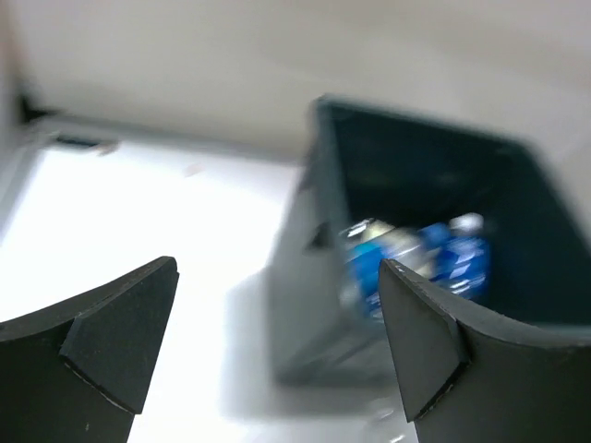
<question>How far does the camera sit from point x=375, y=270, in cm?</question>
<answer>The depth is 42.9 cm.</answer>
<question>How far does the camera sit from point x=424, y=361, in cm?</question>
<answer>The depth is 10.0 cm.</answer>
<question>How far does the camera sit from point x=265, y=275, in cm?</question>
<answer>The depth is 62.5 cm.</answer>
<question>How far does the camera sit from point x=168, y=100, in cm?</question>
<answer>The depth is 72.2 cm.</answer>
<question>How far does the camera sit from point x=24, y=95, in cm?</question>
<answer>The depth is 66.7 cm.</answer>
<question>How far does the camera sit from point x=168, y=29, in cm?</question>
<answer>The depth is 60.8 cm.</answer>
